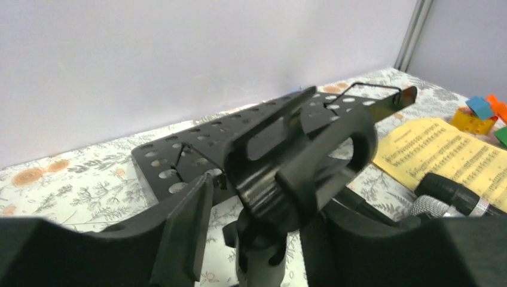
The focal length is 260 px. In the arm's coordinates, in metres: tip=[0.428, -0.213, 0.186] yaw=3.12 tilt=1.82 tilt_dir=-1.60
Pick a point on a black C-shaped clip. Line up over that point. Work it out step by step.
Black C-shaped clip: at (311, 162)
Where the gripper would land: below the picture
Gap right in the picture: about 0.022 m
Gap up in the picture: about -0.045 m (as if seen from straight overhead; perspective puts the point's pixel above the landing spot)
Picture right, in the arm's axes = (cos(yaw), sin(yaw)) = (cos(3.12), sin(3.12)) = (-1.000, 0.022)
Picture up, in the arm's axes = (-sin(yaw), cos(yaw)) = (-0.022, -1.000)
Move = gap right * picture right + gap up * picture up = 0.022 * (-1.000, 0.022) + (-0.045) * (-0.022, -1.000) = (-0.021, 0.045) m
New position = tip + move = (0.428, -0.213) + (-0.021, 0.045) = (0.407, -0.168) m
Length of the move = sqrt((-0.021)^2 + 0.045^2) = 0.050 m
Lined up before the move (within 0.02 m)? 0.050 >= 0.02, so no
